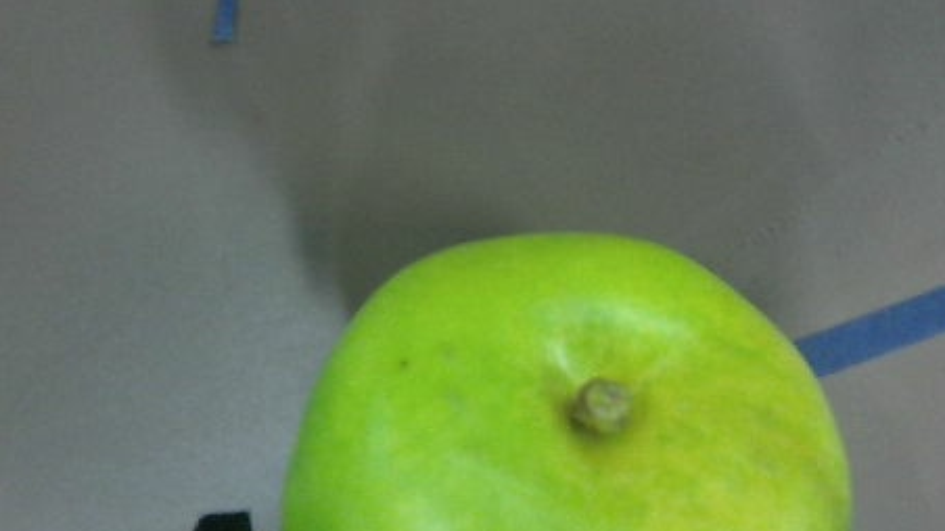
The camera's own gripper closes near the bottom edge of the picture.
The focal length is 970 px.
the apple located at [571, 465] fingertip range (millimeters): 32
